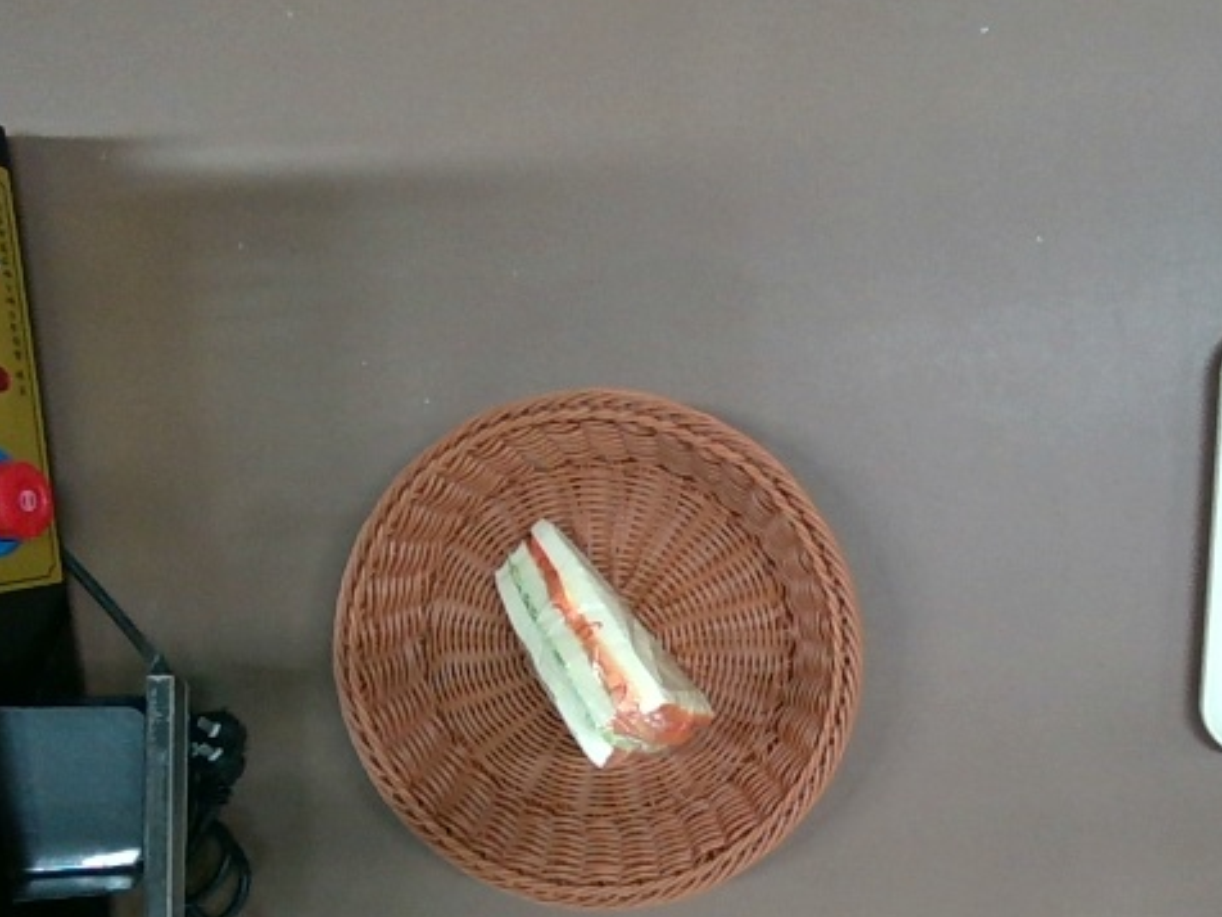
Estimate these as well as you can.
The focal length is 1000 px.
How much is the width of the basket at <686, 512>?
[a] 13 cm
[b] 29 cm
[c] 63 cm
b
